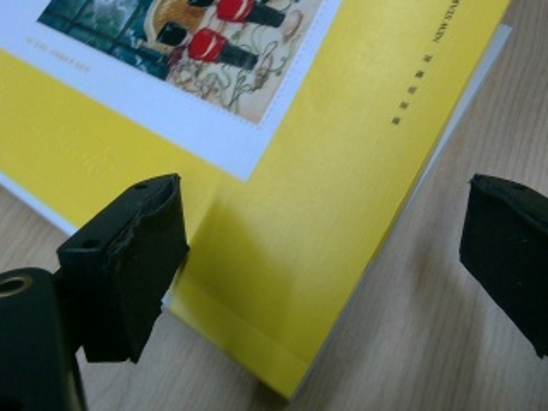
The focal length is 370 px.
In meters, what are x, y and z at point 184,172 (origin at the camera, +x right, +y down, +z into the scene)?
(-0.026, -0.010, 0.112)

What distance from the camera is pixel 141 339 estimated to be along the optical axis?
74 millimetres

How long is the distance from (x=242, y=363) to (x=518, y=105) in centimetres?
12.7

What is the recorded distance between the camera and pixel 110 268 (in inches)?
2.56

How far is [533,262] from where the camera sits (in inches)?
2.70

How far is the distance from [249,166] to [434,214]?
2.37 inches

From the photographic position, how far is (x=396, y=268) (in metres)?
0.110

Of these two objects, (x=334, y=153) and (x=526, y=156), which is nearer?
(x=334, y=153)

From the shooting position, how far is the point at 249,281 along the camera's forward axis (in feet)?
0.324

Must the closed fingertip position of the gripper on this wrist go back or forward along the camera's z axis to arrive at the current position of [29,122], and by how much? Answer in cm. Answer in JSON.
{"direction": "forward", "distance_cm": 2.5}

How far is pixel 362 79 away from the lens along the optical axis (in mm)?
98

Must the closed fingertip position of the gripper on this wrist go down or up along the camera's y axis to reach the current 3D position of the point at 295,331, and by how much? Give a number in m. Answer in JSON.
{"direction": "down", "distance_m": 0.029}

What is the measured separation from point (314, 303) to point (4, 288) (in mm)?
63

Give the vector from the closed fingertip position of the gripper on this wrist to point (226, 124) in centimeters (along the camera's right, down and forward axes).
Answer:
(-3.1, -2.6, 0.0)

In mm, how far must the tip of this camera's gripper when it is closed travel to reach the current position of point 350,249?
21

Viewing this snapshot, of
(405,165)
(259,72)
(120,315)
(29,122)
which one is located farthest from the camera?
(29,122)

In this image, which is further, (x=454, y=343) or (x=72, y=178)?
(x=72, y=178)

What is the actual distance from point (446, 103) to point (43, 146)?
5.04 inches

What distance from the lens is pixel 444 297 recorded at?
0.104m

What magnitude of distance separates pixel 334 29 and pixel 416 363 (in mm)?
95

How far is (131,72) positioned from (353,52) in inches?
2.94

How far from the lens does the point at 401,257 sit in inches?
4.37

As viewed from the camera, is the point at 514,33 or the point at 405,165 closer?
the point at 405,165

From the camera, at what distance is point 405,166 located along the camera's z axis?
0.295ft

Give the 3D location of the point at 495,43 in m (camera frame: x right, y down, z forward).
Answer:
(0.088, -0.064, 0.141)

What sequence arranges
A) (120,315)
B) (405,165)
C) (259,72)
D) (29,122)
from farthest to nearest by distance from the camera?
(29,122), (259,72), (405,165), (120,315)

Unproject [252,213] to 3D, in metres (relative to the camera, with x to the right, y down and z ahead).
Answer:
(-0.006, 0.002, 0.102)
